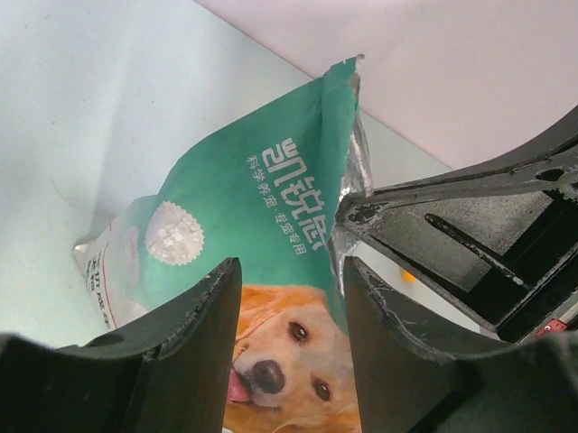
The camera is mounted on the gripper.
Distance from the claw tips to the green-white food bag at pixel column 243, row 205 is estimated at 6.2 centimeters.
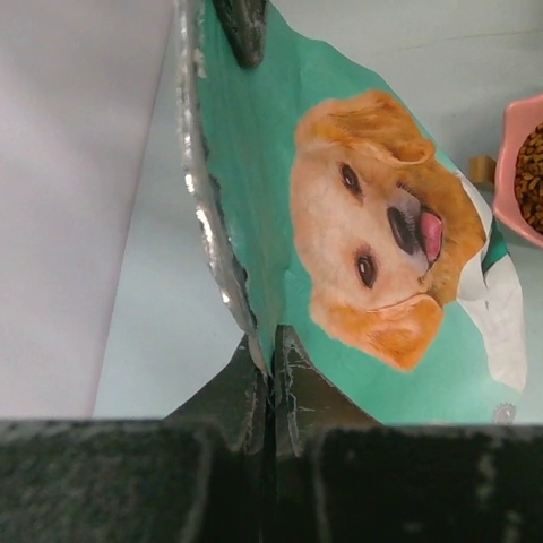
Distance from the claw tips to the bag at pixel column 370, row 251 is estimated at 6.6 centimeters.
